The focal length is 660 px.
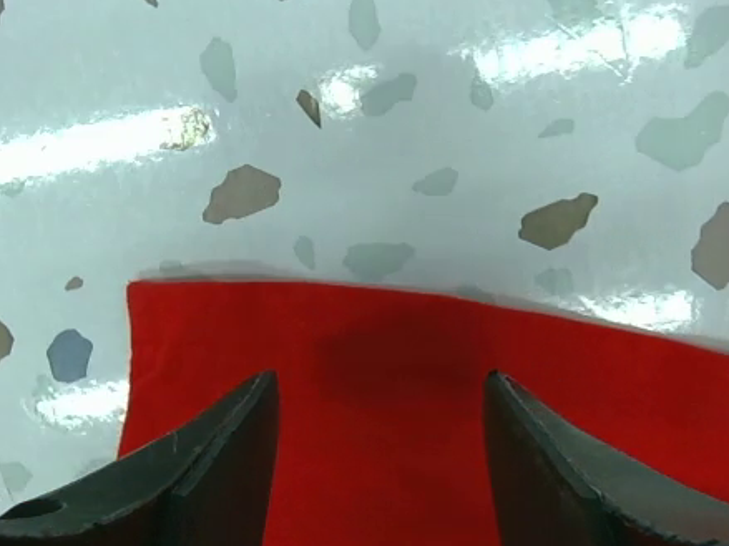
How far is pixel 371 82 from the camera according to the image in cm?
15.3

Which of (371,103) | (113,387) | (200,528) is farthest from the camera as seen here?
(113,387)

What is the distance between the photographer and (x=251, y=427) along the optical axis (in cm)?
11.9

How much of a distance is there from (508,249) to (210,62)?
83 millimetres

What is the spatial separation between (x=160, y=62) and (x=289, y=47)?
0.031m

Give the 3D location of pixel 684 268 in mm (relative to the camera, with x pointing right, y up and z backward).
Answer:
(79, 1, -157)

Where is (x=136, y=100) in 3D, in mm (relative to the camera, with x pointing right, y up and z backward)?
(-54, 41, -158)

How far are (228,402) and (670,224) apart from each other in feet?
0.362

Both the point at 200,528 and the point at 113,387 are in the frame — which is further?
the point at 113,387

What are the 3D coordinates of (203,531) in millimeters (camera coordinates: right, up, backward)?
(-22, -36, -88)

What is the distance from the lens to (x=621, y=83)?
149mm

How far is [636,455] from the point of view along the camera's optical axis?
16.7 cm

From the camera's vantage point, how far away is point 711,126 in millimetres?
150

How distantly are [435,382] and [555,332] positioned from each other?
33 millimetres

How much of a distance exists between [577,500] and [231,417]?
0.060 m

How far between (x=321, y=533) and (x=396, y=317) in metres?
0.066

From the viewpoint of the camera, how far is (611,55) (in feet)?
0.485

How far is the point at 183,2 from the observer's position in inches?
6.00

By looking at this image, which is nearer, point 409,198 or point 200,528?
point 200,528

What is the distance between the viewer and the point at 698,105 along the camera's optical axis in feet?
0.488

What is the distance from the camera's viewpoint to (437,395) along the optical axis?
0.552 feet

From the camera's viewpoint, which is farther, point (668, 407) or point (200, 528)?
point (668, 407)

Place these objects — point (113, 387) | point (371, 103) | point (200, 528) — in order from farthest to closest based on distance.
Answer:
point (113, 387) → point (371, 103) → point (200, 528)
